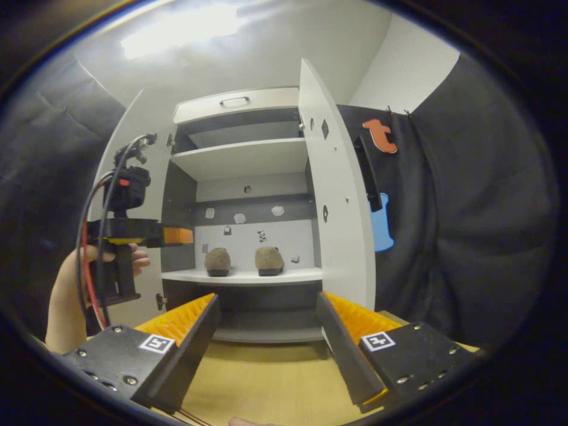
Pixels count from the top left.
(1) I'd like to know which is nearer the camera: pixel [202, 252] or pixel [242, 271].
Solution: pixel [242, 271]
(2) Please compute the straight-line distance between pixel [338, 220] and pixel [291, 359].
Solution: 48.3 centimeters
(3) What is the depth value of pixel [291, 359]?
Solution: 39.7 centimeters
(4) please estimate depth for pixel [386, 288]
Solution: 78.1 centimeters
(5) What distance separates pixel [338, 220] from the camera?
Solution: 31.1 centimeters
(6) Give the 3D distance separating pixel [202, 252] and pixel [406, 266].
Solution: 100.1 centimeters
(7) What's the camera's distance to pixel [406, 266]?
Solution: 79.4 centimeters
